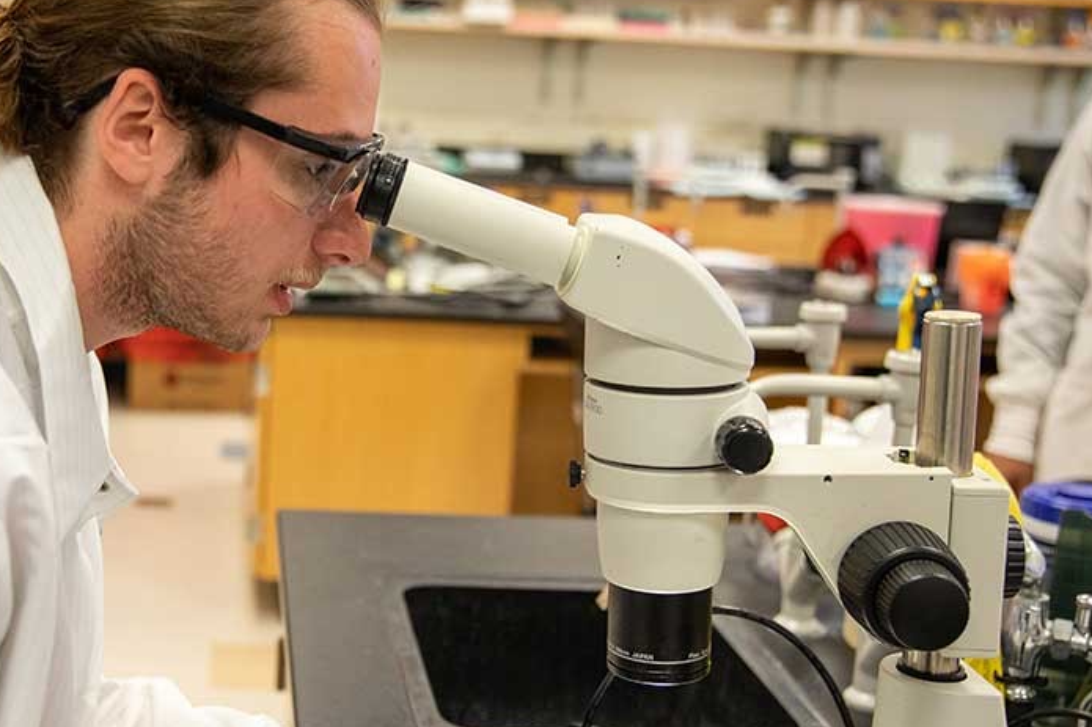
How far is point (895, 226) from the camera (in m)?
3.62
